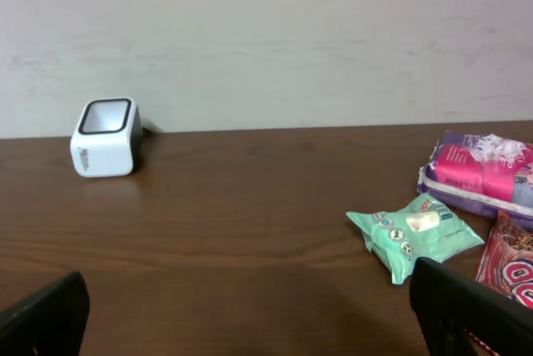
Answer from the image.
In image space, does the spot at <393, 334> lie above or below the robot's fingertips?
Below.
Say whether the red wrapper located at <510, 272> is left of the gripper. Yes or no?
No.
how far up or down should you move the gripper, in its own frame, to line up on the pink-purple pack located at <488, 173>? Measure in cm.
Down 7.2 cm.
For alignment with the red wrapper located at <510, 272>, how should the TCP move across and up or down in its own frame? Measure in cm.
Right 23.8 cm / down 12.2 cm.
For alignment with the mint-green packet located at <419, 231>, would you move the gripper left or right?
Right.
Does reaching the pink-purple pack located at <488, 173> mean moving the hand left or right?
Right.
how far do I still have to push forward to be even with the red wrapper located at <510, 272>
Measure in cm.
15.0 cm.
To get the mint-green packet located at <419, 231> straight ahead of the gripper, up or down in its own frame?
Down.
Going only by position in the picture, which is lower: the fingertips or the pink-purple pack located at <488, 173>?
The fingertips.
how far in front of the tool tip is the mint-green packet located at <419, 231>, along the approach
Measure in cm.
18.6 cm.
